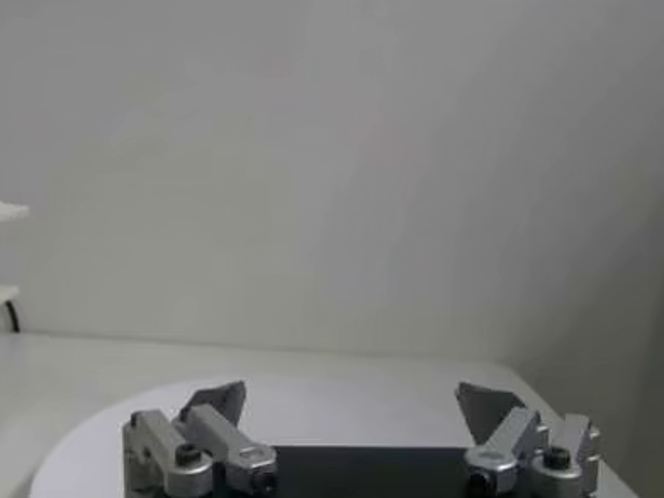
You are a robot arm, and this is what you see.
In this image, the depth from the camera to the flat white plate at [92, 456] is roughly 40.1 centimetres.
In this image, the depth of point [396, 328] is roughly 72.7 centimetres.
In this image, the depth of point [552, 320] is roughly 73.7 centimetres.
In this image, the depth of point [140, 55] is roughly 65.9 centimetres.
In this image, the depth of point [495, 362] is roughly 74.2 centimetres.
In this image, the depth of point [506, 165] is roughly 69.9 centimetres.
